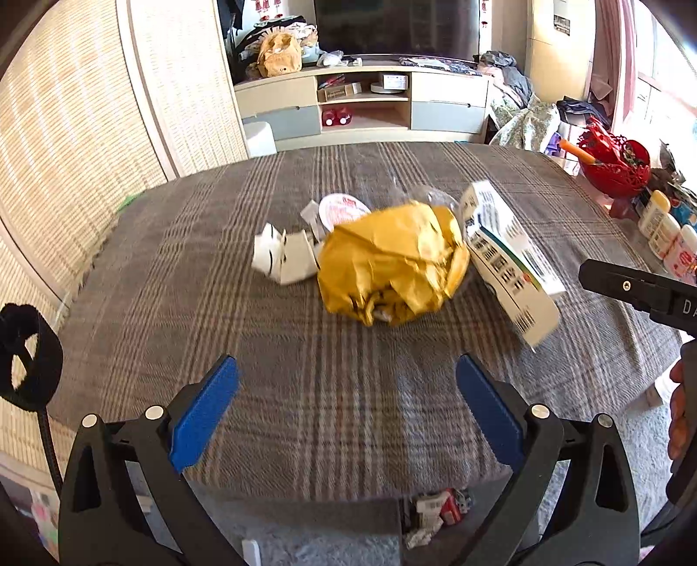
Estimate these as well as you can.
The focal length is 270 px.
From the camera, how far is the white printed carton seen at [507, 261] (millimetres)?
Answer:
Its depth is about 200 millimetres.
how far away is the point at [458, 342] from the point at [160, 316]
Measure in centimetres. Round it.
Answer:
That's roughly 31 centimetres.
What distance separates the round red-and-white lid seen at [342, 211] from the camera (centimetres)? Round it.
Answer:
28 centimetres or so.
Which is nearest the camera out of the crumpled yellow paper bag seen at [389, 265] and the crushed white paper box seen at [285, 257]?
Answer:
The nearer one is the crumpled yellow paper bag.
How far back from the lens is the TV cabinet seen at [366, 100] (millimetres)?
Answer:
I'd say 1246 millimetres.
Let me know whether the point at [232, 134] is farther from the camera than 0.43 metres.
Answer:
yep
